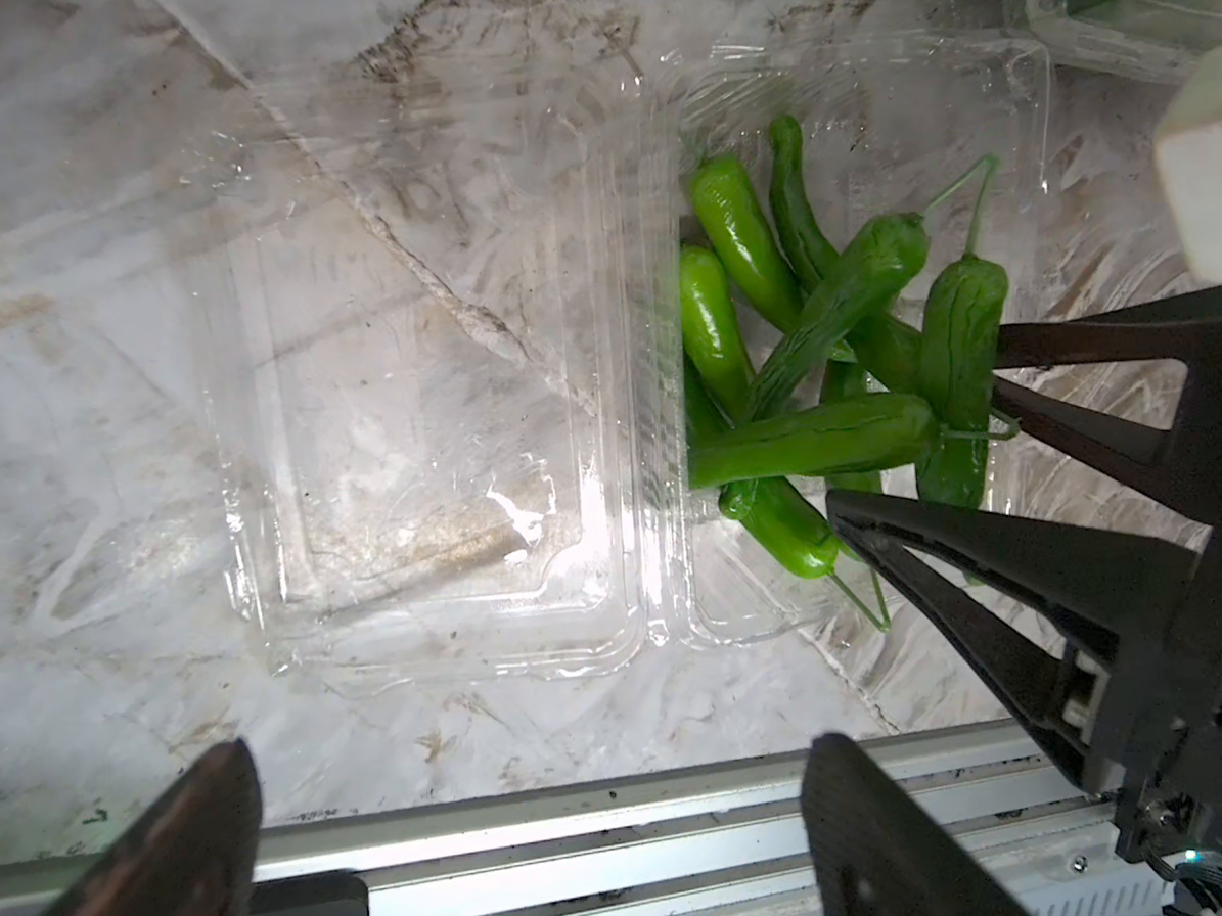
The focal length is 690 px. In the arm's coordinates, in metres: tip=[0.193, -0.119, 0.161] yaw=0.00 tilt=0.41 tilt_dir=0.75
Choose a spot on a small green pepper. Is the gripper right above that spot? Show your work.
Small green pepper: at (864, 432)
Spot straight below the gripper: (403, 448)
Gap right in the picture ≈ 0.126 m
Gap up in the picture ≈ 0.014 m
Picture right, in the arm's axes = (cos(yaw), sin(yaw)) = (cos(0.00), sin(0.00)) = (1.000, 0.000)
Picture up, in the arm's axes = (-sin(yaw), cos(yaw)) = (0.000, 1.000)
Move = gap right · picture right + gap up · picture up = 0.126 · (1.000, 0.000) + 0.014 · (0.000, 1.000) = (0.126, 0.014) m
Target = tip + move = (0.193, -0.119) + (0.126, 0.014) = (0.319, -0.105) m
Distance to move = √(0.126² + 0.014²) = 0.127 m
Lined up (within 0.02 m)? 0.127 ≥ 0.02, so no
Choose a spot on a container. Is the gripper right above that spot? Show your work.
Container: at (905, 105)
Spot straight below the gripper: (403, 448)
Gap right in the picture ≈ 0.195 m
Gap up in the picture ≈ 0.114 m
Picture right, in the arm's axes = (cos(yaw), sin(yaw)) = (cos(0.00), sin(0.00)) = (1.000, 0.000)
Picture up, in the arm's axes = (-sin(yaw), cos(yaw)) = (0.000, 1.000)
Move = gap right · picture right + gap up · picture up = 0.195 · (1.000, 0.000) + 0.114 · (0.000, 1.000) = (0.195, 0.114) m
Target = tip + move = (0.193, -0.119) + (0.195, 0.114) = (0.388, -0.005) m
Distance to move = √(0.195² + 0.114²) = 0.226 m
Lined up (within 0.02 m)? 0.226 ≥ 0.02, so no
